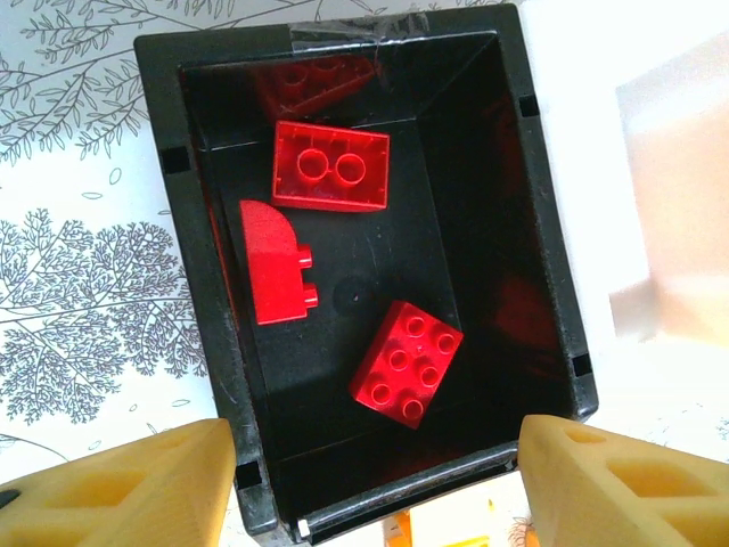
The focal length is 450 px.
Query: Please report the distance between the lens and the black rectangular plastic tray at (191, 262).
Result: 122 mm.
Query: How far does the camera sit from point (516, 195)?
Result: 156 mm.
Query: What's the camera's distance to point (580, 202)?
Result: 240 mm.
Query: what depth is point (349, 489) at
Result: 172 mm.
